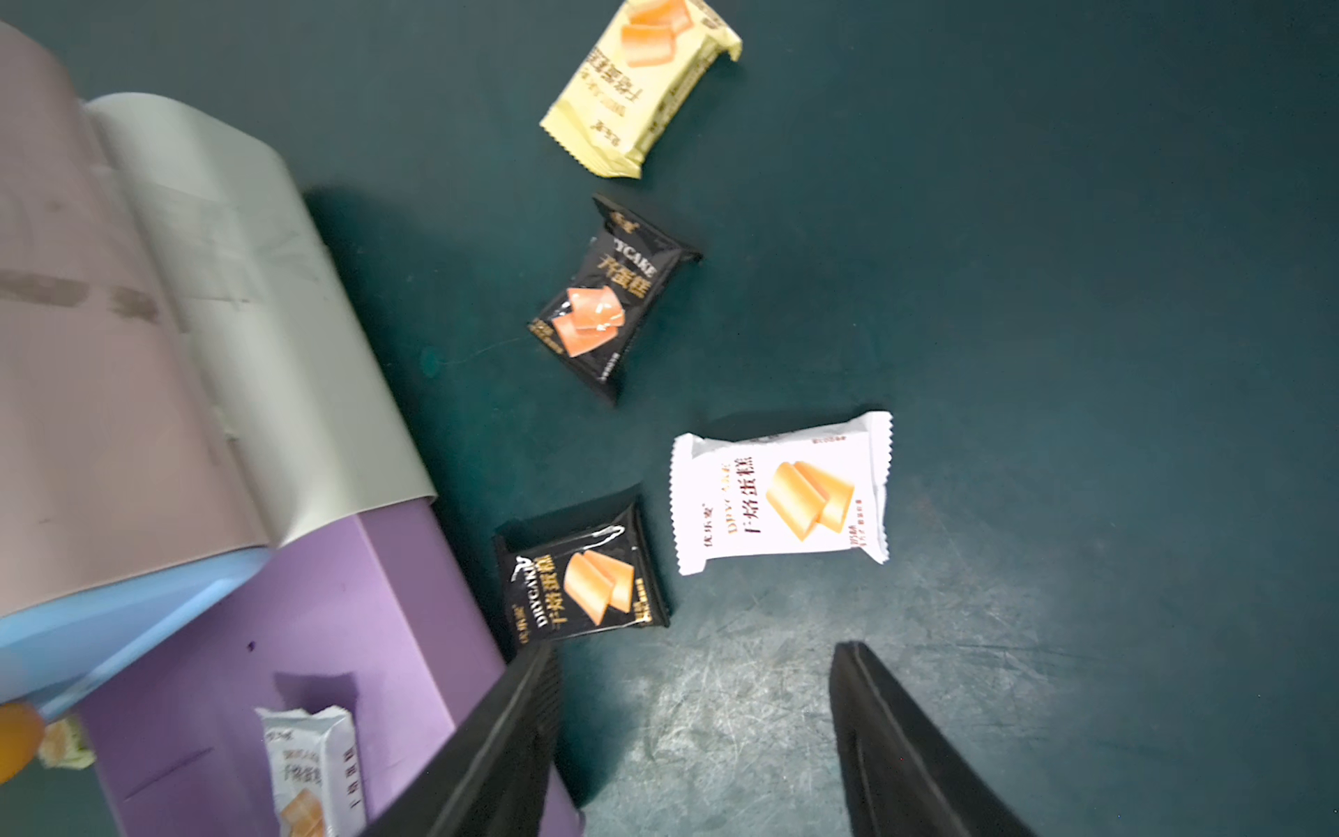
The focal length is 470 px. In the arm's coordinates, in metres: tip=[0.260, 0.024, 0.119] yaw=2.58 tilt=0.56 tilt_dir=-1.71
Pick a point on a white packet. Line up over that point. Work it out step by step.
White packet: pixel (780, 494)
Where the gripper would land: (748, 560)
Error right in the image ≈ 0.013 m
Error up in the image ≈ 0.026 m
Image right, in the arm's axes = (cos(yaw), sin(yaw)) = (cos(2.58), sin(2.58)) = (-0.846, 0.533)
Image up, in the arm's axes = (-sin(yaw), cos(yaw)) = (-0.533, -0.846)
Move = error right · image right + error up · image up = 0.013 · (-0.846, 0.533) + 0.026 · (-0.533, -0.846) = (-0.025, -0.015) m
New position = tip + move = (0.260, 0.024) + (-0.025, -0.015) = (0.235, 0.009) m
Length of the move = √((-0.025)² + (-0.015)²) = 0.029 m
Lined up before the move (within 0.02 m)? 0.029 ≥ 0.02, so no
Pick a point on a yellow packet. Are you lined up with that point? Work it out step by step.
Yellow packet: pixel (637, 86)
Where the gripper would land: (748, 560)
Error right in the image ≈ -0.046 m
Error up in the image ≈ 0.186 m
Image right, in the arm's axes = (cos(yaw), sin(yaw)) = (cos(2.58), sin(2.58)) = (-0.846, 0.533)
Image up, in the arm's axes = (-sin(yaw), cos(yaw)) = (-0.533, -0.846)
Move = error right · image right + error up · image up = -0.046 · (-0.846, 0.533) + 0.186 · (-0.533, -0.846) = (-0.060, -0.182) m
New position = tip + move = (0.260, 0.024) + (-0.060, -0.182) = (0.200, -0.158) m
Length of the move = √((-0.060)² + (-0.182)²) = 0.192 m
Lined up (within 0.02 m)? 0.192 ≥ 0.02, so no
